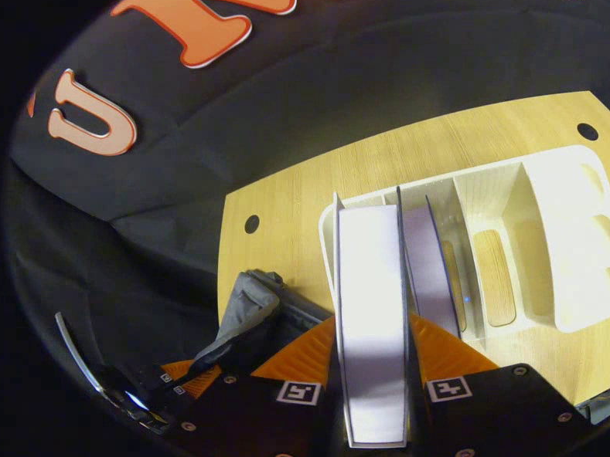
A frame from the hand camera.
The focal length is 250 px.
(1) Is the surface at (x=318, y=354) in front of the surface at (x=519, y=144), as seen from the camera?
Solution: yes
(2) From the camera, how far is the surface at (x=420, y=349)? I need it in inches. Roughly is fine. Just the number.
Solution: 4
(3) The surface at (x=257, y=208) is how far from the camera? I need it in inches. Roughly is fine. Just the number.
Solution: 26
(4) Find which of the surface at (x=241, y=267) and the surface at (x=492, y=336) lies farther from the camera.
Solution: surface at (x=241, y=267)
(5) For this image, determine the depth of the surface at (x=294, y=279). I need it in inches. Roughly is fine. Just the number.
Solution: 20
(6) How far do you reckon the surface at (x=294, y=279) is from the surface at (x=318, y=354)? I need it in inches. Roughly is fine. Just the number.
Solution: 16
